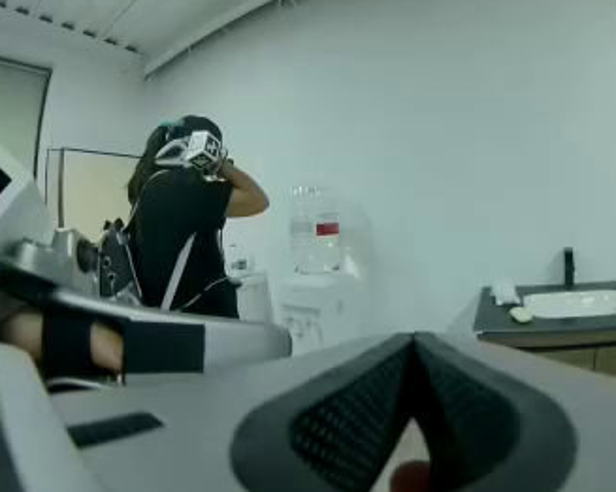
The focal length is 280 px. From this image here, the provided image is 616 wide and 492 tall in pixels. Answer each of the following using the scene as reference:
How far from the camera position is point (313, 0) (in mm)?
1521

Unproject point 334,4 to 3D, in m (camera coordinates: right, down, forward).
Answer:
(0.049, -1.490, 1.430)

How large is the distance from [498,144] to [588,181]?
17.87 inches

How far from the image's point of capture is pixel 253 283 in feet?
6.15

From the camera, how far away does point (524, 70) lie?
865 millimetres

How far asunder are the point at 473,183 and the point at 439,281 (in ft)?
1.65

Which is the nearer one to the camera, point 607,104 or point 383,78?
point 607,104

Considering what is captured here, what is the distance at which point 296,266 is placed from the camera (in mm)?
1430

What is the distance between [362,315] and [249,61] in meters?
1.89

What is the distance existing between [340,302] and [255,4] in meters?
2.04

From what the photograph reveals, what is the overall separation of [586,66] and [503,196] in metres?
0.76

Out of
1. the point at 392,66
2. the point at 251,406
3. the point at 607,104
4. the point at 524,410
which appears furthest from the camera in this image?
the point at 392,66

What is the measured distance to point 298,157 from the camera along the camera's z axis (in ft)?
5.54

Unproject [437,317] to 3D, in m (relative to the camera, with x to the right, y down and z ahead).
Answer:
(0.611, 0.376, 1.309)

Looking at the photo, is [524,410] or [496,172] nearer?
[524,410]

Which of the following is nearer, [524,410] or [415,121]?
[524,410]

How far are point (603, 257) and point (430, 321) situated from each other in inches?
34.86

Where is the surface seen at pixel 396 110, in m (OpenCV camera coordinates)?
(0.416, -0.685, 1.283)

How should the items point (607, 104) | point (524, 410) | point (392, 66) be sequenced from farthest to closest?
point (392, 66) → point (607, 104) → point (524, 410)

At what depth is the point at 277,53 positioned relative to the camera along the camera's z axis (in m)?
1.73

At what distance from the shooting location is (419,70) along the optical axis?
1.18m

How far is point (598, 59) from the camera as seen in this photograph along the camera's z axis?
2.080 feet

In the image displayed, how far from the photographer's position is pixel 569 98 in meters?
0.77
